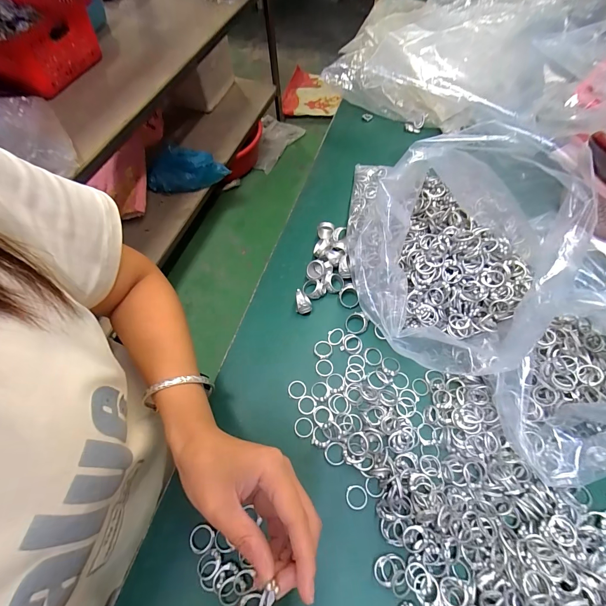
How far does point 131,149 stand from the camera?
3.776ft

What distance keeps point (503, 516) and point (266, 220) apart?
1206mm

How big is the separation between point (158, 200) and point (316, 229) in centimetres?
98.3

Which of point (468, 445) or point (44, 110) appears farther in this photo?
point (44, 110)

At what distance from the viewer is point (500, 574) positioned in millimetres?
268

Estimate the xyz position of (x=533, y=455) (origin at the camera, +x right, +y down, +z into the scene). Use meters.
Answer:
(0.221, 0.146, 0.305)

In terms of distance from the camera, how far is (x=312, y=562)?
0.630ft

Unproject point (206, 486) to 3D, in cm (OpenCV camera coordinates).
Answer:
(-6.5, 12.5, 21.6)

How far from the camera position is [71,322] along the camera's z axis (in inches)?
7.92

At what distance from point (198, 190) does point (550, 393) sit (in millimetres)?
1164

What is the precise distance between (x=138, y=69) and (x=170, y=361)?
0.924m

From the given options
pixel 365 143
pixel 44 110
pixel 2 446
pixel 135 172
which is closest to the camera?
pixel 2 446

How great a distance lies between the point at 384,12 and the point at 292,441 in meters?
0.895

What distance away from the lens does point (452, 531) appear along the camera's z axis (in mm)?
286

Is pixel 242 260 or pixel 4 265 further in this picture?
pixel 242 260

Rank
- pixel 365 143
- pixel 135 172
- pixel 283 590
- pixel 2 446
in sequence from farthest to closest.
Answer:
1. pixel 135 172
2. pixel 365 143
3. pixel 283 590
4. pixel 2 446

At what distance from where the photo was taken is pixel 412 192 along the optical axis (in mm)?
403

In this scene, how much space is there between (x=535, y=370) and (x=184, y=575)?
382mm

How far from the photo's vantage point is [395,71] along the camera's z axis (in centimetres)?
52.3

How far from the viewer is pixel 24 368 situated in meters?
0.170

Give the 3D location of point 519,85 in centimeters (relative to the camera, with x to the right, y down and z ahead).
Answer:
(37.0, -37.1, 54.4)

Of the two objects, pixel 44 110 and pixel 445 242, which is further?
pixel 44 110

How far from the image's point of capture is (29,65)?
0.813 meters
